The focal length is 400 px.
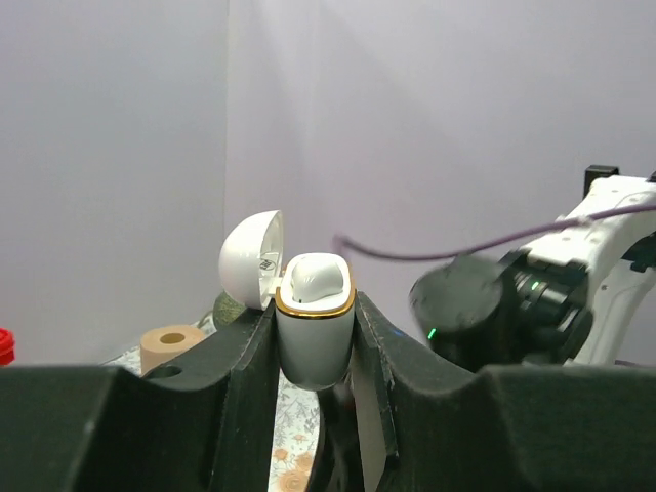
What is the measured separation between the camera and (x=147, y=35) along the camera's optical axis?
2.531ft

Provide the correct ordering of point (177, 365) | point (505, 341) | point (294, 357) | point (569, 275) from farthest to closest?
point (569, 275)
point (505, 341)
point (294, 357)
point (177, 365)

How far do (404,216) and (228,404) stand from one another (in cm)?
78.6

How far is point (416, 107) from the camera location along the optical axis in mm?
766

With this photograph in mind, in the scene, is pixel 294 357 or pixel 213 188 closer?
pixel 294 357

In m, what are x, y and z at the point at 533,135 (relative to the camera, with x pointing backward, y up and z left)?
(-0.682, 0.195, -0.366)

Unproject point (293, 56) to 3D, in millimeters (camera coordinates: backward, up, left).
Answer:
(-869, 419, 57)

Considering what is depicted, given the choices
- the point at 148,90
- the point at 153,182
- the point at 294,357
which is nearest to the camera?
the point at 294,357

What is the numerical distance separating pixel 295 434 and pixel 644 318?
59.4 centimetres

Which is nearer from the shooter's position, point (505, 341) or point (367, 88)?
point (505, 341)

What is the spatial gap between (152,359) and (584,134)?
785mm

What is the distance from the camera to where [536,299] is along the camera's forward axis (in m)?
0.29

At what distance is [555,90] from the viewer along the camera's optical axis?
0.66 metres

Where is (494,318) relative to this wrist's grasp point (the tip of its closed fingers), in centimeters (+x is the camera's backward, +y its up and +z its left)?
(-8.6, -2.2, -10.4)

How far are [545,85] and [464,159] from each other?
17.1 centimetres

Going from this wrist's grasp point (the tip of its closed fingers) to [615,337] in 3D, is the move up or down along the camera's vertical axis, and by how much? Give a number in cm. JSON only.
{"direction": "down", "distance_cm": 8.1}

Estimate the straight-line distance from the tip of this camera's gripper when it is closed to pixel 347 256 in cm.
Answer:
75.1

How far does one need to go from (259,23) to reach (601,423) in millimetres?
1020

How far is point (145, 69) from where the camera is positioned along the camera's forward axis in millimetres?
781

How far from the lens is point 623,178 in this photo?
0.41m

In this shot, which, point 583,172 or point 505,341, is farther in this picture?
point 583,172

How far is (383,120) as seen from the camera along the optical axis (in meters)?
0.80

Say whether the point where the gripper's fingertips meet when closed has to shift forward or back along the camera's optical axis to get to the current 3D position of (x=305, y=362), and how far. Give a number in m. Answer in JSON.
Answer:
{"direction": "back", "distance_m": 0.040}

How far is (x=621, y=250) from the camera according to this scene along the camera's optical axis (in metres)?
0.38

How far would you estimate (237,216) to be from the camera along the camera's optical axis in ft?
3.39

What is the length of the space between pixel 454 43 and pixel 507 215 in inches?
12.72

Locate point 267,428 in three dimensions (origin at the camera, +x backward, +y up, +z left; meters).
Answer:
(-0.103, -0.046, 0.014)
